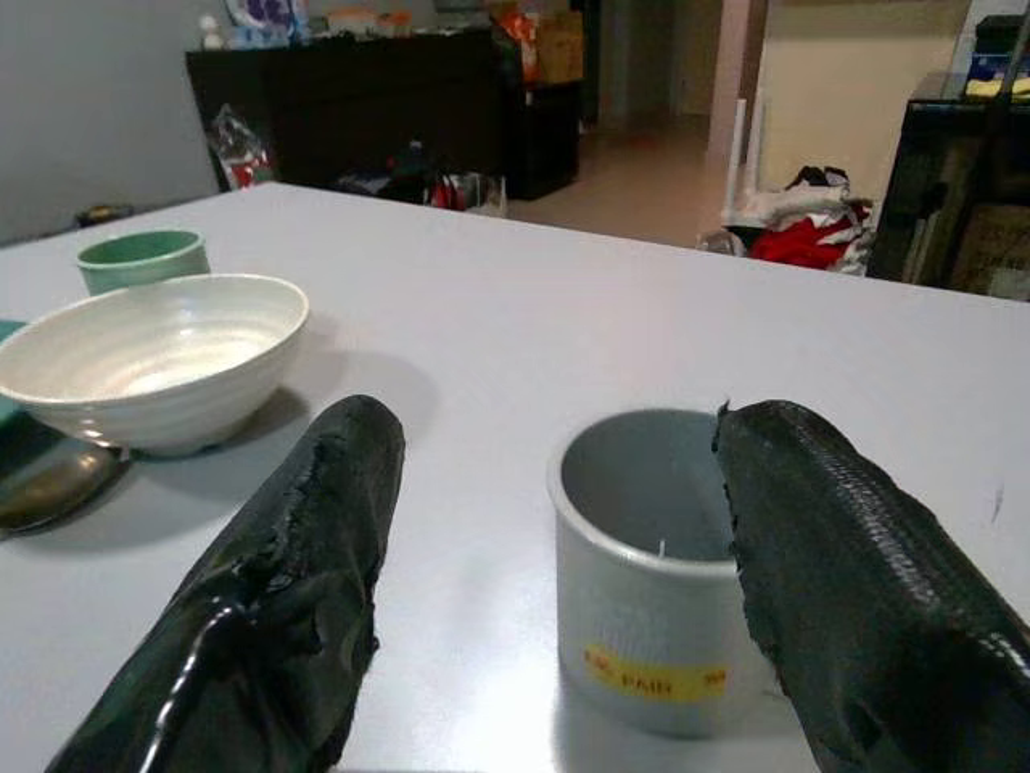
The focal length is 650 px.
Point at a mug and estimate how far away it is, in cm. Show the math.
Pixel: (655, 644)
Opposite edges: (611, 415), (679, 735)
Size in pixels = √((679 - 611)² + (735 - 415)²) = 327 px
True size ≈ 10.6 cm
Distance = focal length · true size / size in pixels = 650 · 10.6 / 327 = 21.1 cm
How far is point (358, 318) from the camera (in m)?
0.51
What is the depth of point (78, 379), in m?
0.37
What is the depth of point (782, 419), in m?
0.08
